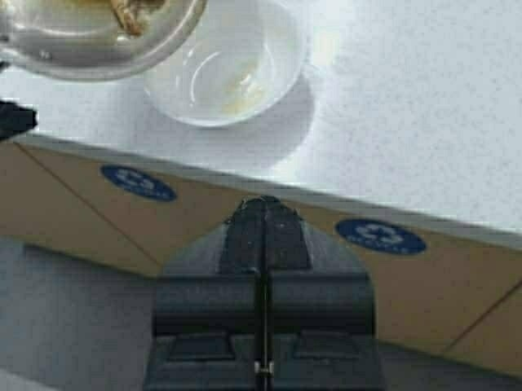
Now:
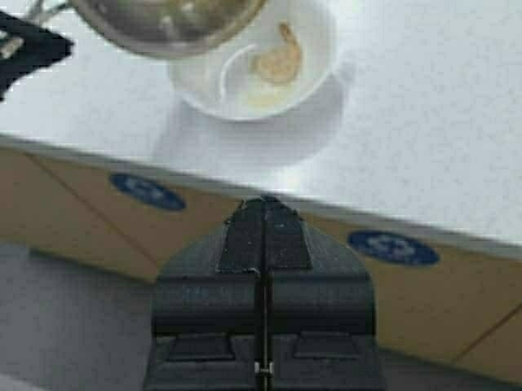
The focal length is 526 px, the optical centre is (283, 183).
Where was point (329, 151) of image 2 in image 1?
[316, 139]
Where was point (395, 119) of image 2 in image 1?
[382, 107]
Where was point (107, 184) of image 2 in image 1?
[100, 177]
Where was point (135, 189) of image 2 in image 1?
[127, 181]
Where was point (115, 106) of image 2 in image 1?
[103, 96]
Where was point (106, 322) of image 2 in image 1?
[100, 315]
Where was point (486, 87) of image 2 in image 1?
[471, 75]
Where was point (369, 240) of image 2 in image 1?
[357, 228]
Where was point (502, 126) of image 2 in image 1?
[486, 114]
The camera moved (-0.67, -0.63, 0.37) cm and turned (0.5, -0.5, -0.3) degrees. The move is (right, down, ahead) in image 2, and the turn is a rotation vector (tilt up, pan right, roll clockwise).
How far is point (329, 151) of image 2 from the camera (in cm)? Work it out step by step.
Same point in image 1: (316, 139)
Lens distortion: small
With the camera's turn undone = (316, 139) rotated by (-0.5, 0.5, 0.3) degrees = (321, 144)
Disparity in x = 321 − 329 = -8 px, too small to triangulate
Depth by eye ≈ 43.3 cm
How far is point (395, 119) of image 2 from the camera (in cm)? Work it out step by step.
Same point in image 1: (382, 107)
Lens distortion: small
With the camera's turn undone = (382, 107) rotated by (-0.5, 0.5, 0.3) degrees = (387, 112)
Disparity in x = 387 − 395 = -8 px, too small to triangulate
Depth by eye ≈ 43.7 cm
